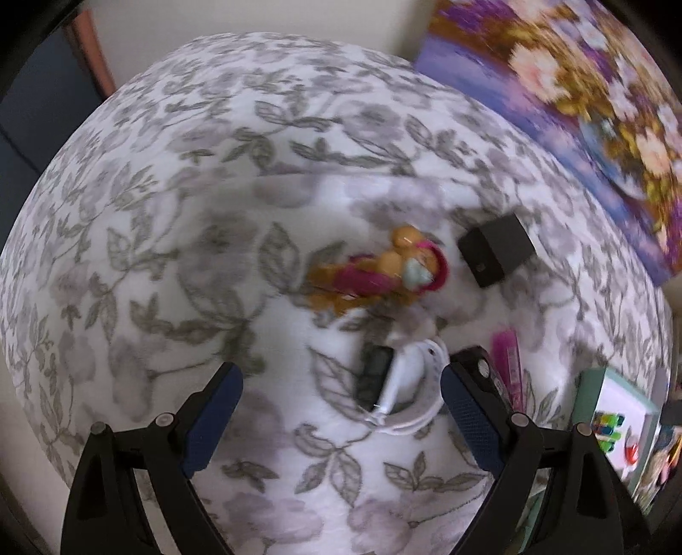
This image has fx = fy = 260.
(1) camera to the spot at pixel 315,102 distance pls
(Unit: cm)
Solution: about 21.6 cm
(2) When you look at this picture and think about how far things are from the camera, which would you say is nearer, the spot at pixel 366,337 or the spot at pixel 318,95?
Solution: the spot at pixel 366,337
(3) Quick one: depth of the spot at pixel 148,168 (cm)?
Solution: about 18.4 cm
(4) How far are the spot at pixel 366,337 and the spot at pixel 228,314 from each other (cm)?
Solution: about 8.8 cm
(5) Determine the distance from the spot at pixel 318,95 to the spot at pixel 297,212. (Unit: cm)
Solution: about 15.8 cm
